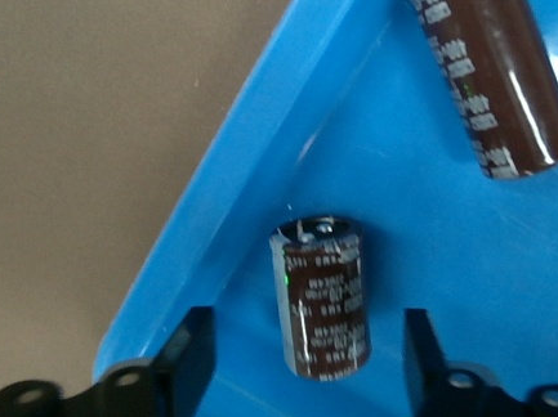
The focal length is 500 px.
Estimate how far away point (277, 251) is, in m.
0.15
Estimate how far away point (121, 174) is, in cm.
17.9
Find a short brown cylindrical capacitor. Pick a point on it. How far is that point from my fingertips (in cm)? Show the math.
Where the fingertips would meet: pixel (307, 348), depth: about 16.4 cm
Short brown cylindrical capacitor: pixel (324, 296), depth: about 15.2 cm
Forward = object depth - fingertip depth = 15.2 - 16.4 = -1.2 cm
Right of the fingertips: about 0.6 cm
Down from the fingertips: about -2.1 cm
Straight-line distance = sqrt(forward^2 + right^2 + down^2) = sqrt((-1.2)^2 + 0.6^2 + (-2.1)^2) = 2.5 cm
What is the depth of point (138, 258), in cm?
18.6
